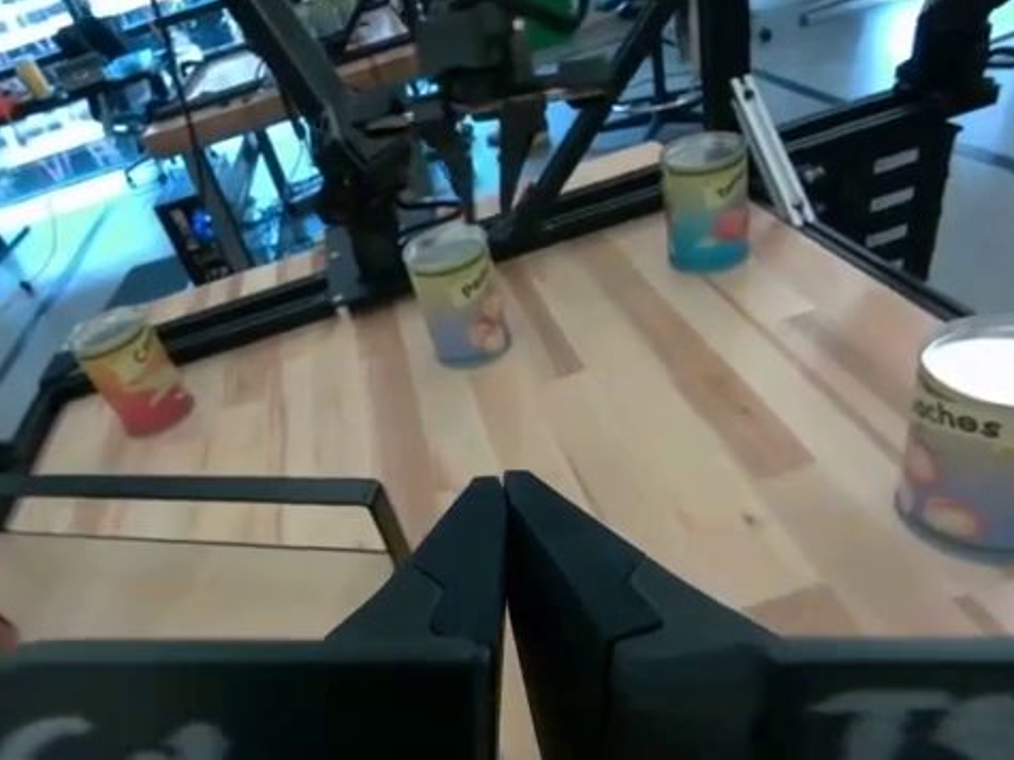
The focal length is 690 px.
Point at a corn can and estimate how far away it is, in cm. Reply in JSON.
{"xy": [116, 344], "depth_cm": 57.0}
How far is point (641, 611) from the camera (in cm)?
6.3
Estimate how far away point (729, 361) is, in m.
0.496
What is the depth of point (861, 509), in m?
0.371
